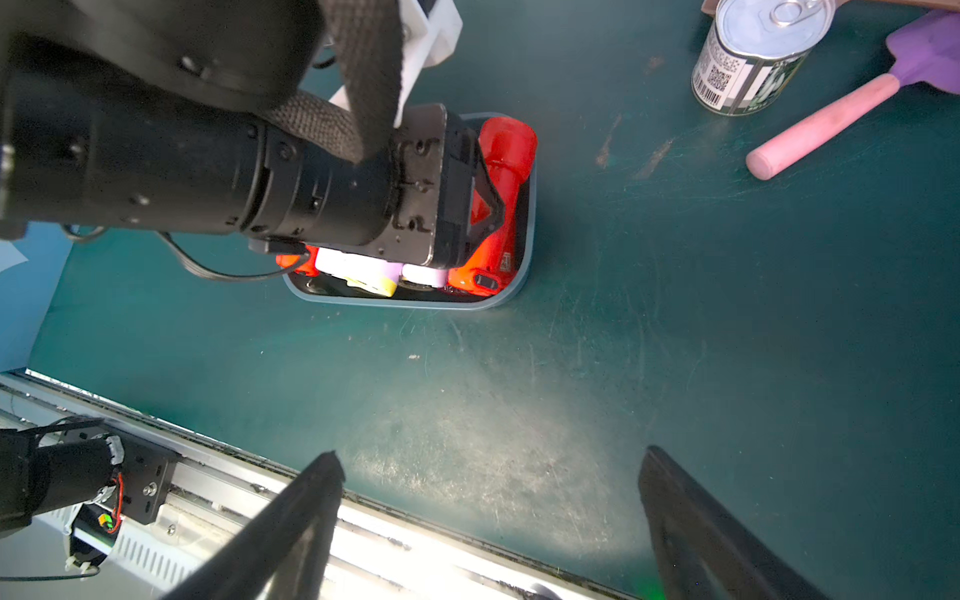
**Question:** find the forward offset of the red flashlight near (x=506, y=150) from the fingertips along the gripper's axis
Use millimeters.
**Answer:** 203mm.

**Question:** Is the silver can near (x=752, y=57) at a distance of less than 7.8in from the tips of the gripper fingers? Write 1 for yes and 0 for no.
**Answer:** 0

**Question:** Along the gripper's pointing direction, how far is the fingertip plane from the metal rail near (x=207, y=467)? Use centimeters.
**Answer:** 18.2cm.

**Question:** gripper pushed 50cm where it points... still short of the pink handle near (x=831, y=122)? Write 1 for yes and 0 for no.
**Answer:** 0

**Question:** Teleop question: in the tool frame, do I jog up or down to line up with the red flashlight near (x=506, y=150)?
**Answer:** Up.

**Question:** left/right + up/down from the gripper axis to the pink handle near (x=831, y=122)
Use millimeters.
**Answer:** Right 274mm, up 77mm.

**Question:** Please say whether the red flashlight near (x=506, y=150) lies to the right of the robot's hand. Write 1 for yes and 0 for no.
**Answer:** 1

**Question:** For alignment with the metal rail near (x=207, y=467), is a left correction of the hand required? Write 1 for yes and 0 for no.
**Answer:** 1

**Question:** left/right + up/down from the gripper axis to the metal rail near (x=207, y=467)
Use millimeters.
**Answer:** Left 301mm, down 245mm.

